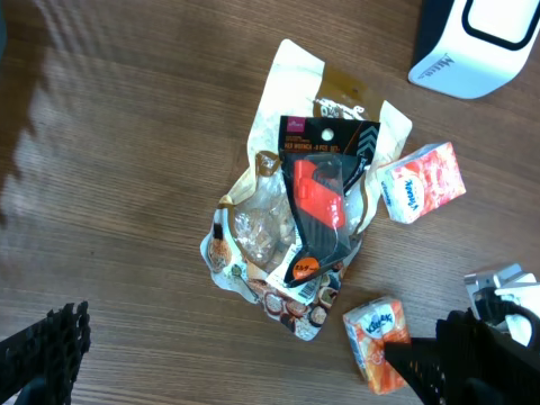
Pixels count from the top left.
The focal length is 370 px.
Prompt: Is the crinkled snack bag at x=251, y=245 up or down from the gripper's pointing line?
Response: down

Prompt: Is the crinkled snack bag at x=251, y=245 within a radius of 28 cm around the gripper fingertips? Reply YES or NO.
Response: YES

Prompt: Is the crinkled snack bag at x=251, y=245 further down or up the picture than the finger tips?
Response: up

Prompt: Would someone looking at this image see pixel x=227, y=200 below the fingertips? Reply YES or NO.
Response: NO

